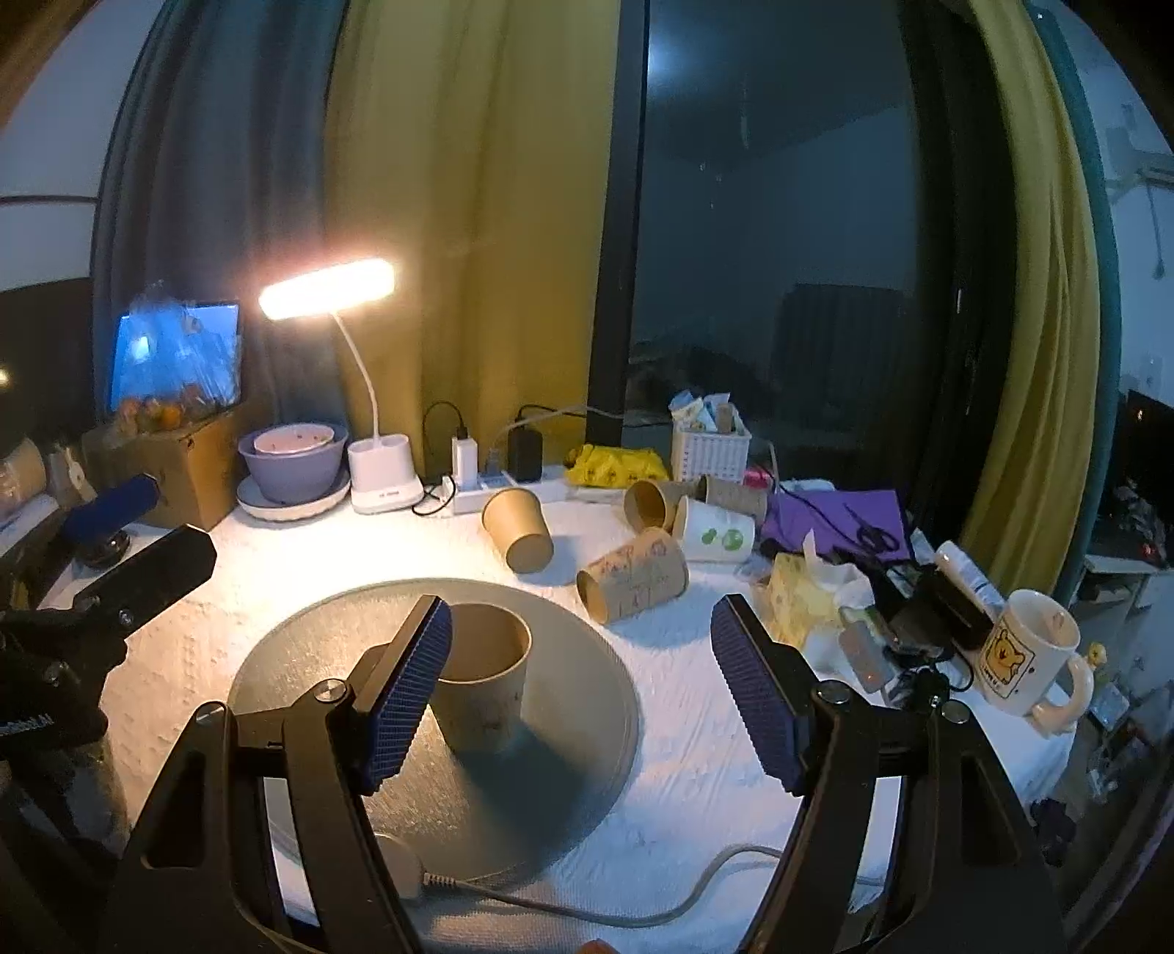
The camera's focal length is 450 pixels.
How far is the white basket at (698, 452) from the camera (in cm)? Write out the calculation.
Physical span ≈ 10.4 cm
Edges: (671, 454), (747, 458)
Apparent span = √((747 - 671)² + (458 - 454)²) = 76 px
Distance = focal length × physical span / apparent span = 450 × 10.4 / 76 = 61.6 cm
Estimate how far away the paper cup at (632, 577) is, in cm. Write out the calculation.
Physical span ≈ 6.0 cm
Edges: (617, 548), (647, 607)
Apparent span = √((647 - 617)² + (607 - 548)²) = 66 px
Distance = focal length × physical span / apparent span = 450 × 6.0 / 66 = 40.9 cm
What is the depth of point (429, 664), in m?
0.099
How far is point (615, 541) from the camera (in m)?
0.541
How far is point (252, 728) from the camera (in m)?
0.061
